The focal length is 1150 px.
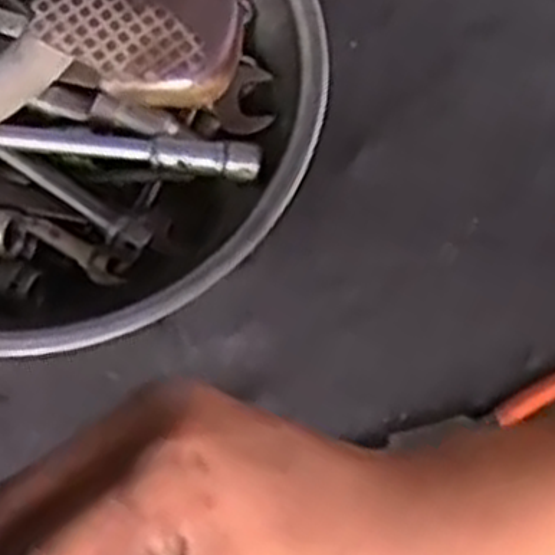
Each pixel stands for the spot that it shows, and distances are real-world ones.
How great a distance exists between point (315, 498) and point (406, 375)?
0.291 m

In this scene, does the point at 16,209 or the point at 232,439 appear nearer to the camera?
the point at 232,439

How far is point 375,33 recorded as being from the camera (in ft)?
1.996

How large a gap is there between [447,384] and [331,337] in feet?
0.192

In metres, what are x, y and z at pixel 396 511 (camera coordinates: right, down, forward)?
(0.027, 0.054, 0.277)

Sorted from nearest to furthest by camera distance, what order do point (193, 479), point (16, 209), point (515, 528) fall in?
point (193, 479)
point (515, 528)
point (16, 209)

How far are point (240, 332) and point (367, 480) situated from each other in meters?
0.275

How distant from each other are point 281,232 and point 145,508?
1.052 feet

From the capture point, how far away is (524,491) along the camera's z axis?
29.4 centimetres

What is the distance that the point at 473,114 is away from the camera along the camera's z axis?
603 millimetres

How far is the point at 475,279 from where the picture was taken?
575mm

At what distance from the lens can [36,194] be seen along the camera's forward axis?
20.62 inches

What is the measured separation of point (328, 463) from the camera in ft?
0.919

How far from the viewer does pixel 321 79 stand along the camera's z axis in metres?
0.504

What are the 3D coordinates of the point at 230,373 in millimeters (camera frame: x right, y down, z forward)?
(-22, 45, 549)

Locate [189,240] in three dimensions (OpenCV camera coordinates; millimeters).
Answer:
(-40, -17, 525)

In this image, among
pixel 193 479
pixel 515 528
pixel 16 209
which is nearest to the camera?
pixel 193 479

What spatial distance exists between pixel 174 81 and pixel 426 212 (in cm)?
33.0

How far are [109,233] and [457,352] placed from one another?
17.5 centimetres

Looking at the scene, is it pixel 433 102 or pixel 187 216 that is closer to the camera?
pixel 187 216

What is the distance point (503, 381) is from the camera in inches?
21.84

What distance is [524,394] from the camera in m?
0.549
